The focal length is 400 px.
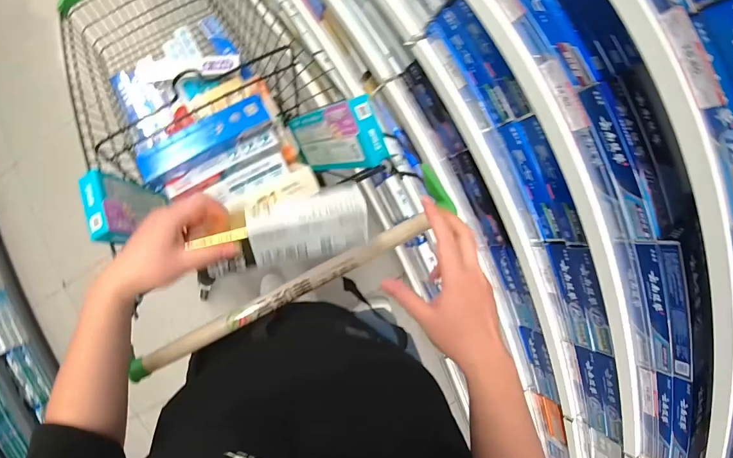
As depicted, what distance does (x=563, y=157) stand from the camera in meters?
0.525

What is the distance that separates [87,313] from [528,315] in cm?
89.4

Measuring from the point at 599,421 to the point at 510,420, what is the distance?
0.583 metres

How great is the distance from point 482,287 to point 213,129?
0.465m

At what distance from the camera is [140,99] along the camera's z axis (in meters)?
0.867

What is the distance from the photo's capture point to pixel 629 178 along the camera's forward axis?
45.3cm

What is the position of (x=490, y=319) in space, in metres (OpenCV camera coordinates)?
(0.128, 0.088, 0.379)

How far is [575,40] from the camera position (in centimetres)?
42.5

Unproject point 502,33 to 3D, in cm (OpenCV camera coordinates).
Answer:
(21.0, -29.2, 51.1)

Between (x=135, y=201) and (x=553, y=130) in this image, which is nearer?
(x=553, y=130)

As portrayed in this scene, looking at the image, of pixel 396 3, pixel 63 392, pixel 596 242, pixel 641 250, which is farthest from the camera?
pixel 396 3

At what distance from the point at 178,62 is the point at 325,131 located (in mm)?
554

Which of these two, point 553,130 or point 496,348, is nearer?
point 496,348

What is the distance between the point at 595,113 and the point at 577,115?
30mm

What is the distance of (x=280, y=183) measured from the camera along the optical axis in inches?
24.27

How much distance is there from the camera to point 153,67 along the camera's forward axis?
0.886 meters

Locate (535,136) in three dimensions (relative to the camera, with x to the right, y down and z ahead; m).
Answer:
(0.283, -0.159, 0.603)

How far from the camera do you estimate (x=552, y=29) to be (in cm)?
44.4

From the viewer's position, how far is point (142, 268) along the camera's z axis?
0.349 metres

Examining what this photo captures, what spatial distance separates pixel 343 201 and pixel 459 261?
0.452ft

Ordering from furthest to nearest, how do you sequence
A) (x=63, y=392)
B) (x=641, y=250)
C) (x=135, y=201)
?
(x=135, y=201) > (x=641, y=250) > (x=63, y=392)

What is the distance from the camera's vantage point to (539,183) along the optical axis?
0.655 meters

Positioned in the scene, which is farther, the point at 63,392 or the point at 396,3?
the point at 396,3
